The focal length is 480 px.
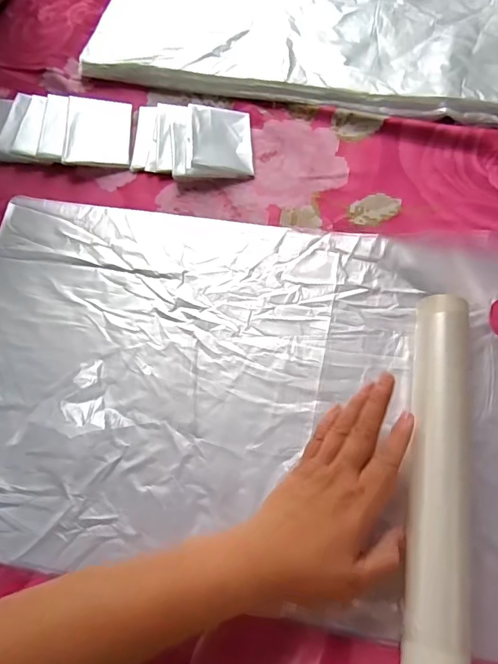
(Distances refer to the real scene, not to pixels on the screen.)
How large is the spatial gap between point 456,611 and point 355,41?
535 millimetres

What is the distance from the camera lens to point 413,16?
52.0 cm

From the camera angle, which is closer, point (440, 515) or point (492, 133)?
point (440, 515)

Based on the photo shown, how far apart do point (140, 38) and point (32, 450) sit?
17.06 inches

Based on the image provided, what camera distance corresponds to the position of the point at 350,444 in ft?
1.066

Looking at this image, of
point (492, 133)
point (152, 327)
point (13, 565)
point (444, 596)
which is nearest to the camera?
point (444, 596)

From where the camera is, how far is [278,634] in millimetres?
318

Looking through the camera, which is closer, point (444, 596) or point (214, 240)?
point (444, 596)

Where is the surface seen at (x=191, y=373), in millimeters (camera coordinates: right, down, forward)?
(-46, 33, 391)

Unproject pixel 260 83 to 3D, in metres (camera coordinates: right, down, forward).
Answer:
(0.013, -0.262, 0.499)

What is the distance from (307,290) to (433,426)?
153 millimetres

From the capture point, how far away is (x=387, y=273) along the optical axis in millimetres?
414

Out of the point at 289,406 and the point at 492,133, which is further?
the point at 492,133

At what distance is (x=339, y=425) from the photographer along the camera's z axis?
335mm

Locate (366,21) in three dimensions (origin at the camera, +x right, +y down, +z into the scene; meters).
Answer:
(0.131, -0.346, 0.521)

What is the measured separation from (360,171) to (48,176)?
0.307 m

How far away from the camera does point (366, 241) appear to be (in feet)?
1.400

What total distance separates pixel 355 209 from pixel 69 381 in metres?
0.294

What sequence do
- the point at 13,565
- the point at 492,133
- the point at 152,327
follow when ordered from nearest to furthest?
the point at 13,565, the point at 152,327, the point at 492,133

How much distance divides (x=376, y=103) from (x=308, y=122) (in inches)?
2.81

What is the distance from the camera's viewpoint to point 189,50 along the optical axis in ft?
1.673

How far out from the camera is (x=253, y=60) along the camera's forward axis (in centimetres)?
50.4

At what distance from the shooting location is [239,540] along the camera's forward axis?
0.964 feet
